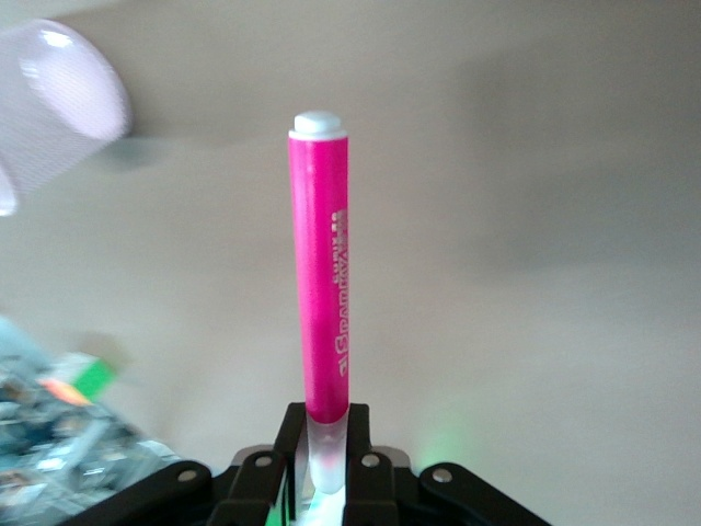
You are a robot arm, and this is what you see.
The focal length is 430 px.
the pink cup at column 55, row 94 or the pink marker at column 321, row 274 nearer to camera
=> the pink marker
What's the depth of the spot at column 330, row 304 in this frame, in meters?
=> 0.119m
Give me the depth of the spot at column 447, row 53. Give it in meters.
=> 0.191m
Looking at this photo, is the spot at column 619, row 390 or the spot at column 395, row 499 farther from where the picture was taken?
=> the spot at column 619, row 390
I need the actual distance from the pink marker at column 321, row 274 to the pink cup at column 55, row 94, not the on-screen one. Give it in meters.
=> 0.291m
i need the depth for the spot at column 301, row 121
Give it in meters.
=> 0.100m
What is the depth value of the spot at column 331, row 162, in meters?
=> 0.101m
